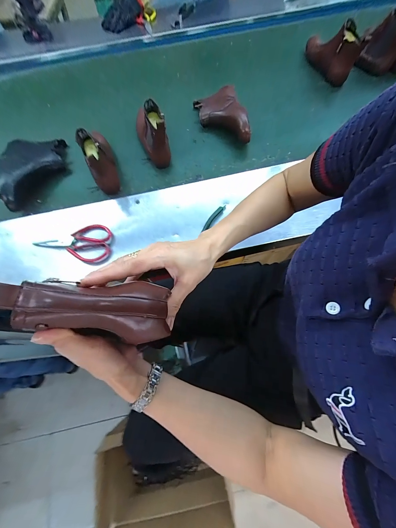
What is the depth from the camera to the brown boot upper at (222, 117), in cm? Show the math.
Edge pixels: (220, 88), (247, 143)
Actual size parallel to the image plane ≈ 20.0 cm
Size in the image = √((247 − 220)² + (143 − 88)²) = 61 px
Focal length ≈ 210 px
Distance = focal length × actual size / size in the image = 210 × 20.0 / 61 = 68.9 cm
